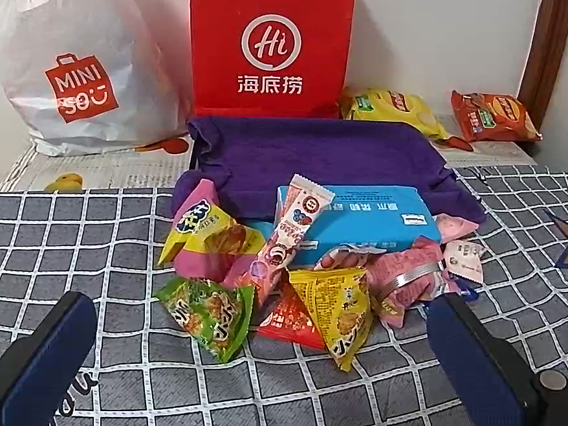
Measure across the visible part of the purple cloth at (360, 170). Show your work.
Actual size ~ 34.8 cm
Endpoints: (192, 167), (453, 172)
Size in pixels = sqrt((453 - 192)**2 + (172 - 167)**2) = 261 px
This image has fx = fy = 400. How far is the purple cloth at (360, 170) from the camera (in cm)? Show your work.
Depth = focal length * actual size / size in pixels = 400 * 34.8 / 261 = 53.3 cm
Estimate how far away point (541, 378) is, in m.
0.061
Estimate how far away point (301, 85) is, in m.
0.577
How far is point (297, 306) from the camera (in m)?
0.319
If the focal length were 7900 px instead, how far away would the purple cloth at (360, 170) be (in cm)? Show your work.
Depth = focal length * actual size / size in pixels = 7900 * 34.8 / 261 = 1053.3 cm
